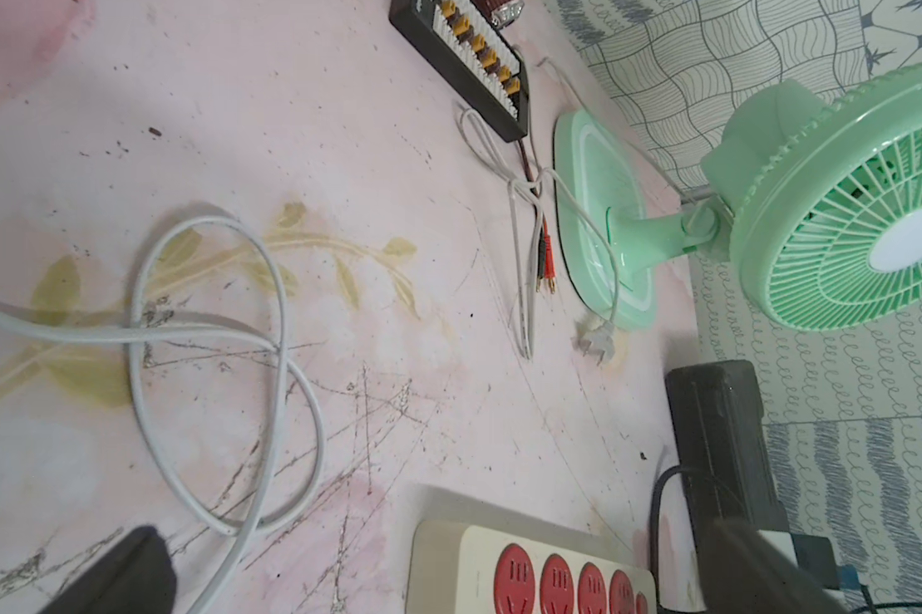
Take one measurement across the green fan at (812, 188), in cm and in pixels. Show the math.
Actual size ~ 19.5 cm
Opposite edges: (799, 84), (831, 329)
Size in pixels = sqrt((831 - 799)**2 + (329 - 84)**2) = 247 px
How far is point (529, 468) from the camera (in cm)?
37.4
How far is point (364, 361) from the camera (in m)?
0.277
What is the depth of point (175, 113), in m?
0.224
